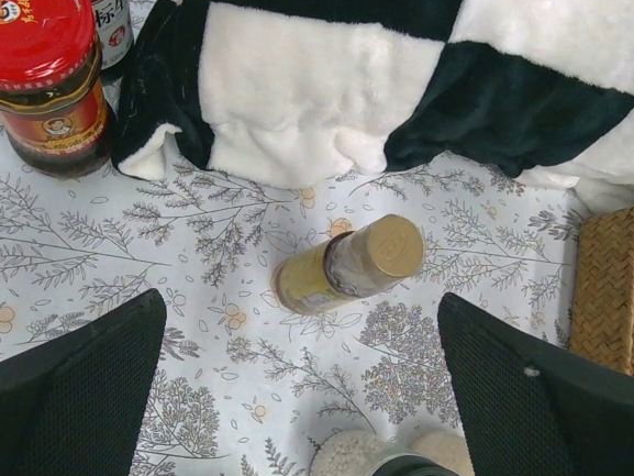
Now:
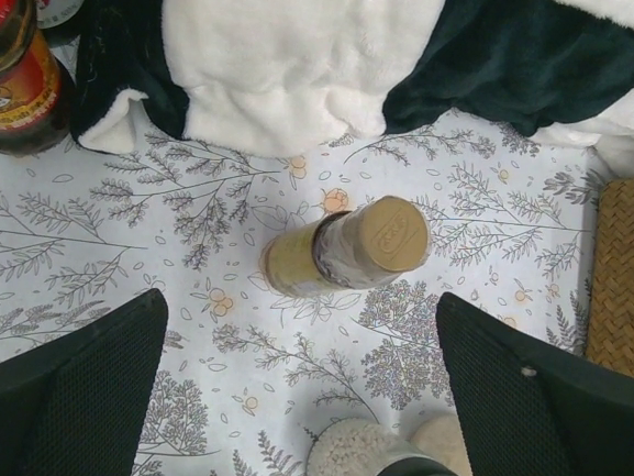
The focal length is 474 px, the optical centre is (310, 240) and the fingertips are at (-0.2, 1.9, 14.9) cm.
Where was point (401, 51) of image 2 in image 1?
[401, 99]
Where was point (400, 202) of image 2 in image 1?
[401, 220]
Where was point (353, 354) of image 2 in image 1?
[354, 369]
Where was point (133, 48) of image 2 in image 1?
[171, 90]
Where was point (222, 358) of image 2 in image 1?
[234, 368]
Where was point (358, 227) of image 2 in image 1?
[365, 239]
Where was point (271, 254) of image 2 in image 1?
[282, 273]
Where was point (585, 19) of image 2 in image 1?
[556, 77]
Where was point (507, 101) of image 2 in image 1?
[493, 145]
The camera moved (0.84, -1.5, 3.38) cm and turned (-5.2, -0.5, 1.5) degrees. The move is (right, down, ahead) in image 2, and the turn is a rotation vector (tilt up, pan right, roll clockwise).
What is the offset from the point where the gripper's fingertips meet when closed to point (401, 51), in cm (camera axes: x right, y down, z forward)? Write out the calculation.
In image 1: (401, 99)
Lens distortion: small
Corrected for the turn = (401, 99) rotated by (5.2, 0.5, -1.5) degrees = (404, 48)
Parallax in x = 404 - 401 = 3 px, too small to triangulate
Estimated depth ≈ 25.9 cm
Right of the camera = (x - centre x) * depth / focal length = (401 - 310) * 25.9 / 474 = 5.0 cm
Down from the camera = (y - centre y) * depth / focal length = (51 - 240) * 25.9 / 474 = -10.3 cm
Offset = (right, down, depth) - fingertips = (5.0, -10.3, 25.9) - (-0.2, 1.9, 14.9) = (5.2, -12.2, 11.0) cm
Is that point where the fingertips would close? no
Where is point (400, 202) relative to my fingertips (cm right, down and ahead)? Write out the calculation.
In image 1: (401, 220)
Lens distortion: small
Corrected for the turn = (401, 220) rotated by (5.2, 0.5, -1.5) degrees = (405, 174)
Parallax in y = 174 - 202 = -28 px
Pixels from centre = 174 - 240 = -66 px
Depth = (focal length * move down - pixels from centre * move ahead) / parallax = (474 * (-1.5) - (-66) * 3.38) / (-28) = (-711 - (-223.08)) / (-28) = -487.92 / (-28) = 17.4 cm
Right of the camera = (x - centre x) * depth / focal length = (400 - 310) * 17.4 / 474 = 3.3 cm
Down from the camera = (y - centre y) * depth / focal length = (202 - 240) * 17.4 / 474 = -1.4 cm
Offset = (right, down, depth) - fingertips = (3.3, -1.4, 17.4) - (-0.2, 1.9, 14.9) = (3.5, -3.3, 2.5) cm
Is that point where the fingertips would close? no
